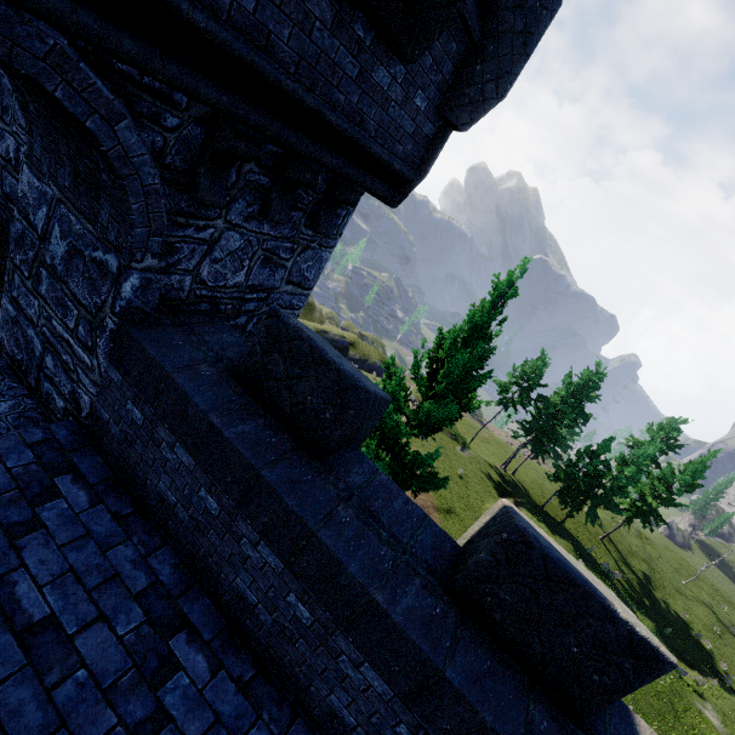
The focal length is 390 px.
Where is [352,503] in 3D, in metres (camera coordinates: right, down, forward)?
(-0.14, 1.31, 3.71)

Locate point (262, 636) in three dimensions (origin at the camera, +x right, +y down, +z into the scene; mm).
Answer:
(-1014, 2602, 3758)

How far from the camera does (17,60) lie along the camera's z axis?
239 cm

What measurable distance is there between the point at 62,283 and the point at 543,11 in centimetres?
669

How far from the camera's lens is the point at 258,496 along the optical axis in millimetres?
3486

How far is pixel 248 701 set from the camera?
11.5 feet

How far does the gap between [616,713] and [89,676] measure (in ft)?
14.5

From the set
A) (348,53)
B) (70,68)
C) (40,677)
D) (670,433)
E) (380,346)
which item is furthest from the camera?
(380,346)

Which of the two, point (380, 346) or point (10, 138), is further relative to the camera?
point (380, 346)

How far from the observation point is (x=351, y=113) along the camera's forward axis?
4.14m

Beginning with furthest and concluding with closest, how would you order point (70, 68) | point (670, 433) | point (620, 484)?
point (670, 433), point (620, 484), point (70, 68)

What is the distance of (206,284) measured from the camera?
4870 mm

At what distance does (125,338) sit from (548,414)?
37.6m

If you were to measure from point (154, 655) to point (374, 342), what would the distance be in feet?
229

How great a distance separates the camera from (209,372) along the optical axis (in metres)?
4.14

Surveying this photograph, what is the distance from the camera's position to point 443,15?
361cm

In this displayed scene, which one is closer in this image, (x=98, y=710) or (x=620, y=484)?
(x=98, y=710)

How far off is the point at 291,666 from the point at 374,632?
1.15 m

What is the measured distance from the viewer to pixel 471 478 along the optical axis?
34.0 m

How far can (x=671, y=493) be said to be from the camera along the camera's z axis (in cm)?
3403

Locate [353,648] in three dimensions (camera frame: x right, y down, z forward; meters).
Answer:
(-0.11, 2.34, 3.22)

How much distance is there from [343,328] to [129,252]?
6843 cm

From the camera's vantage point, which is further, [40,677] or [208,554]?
[208,554]
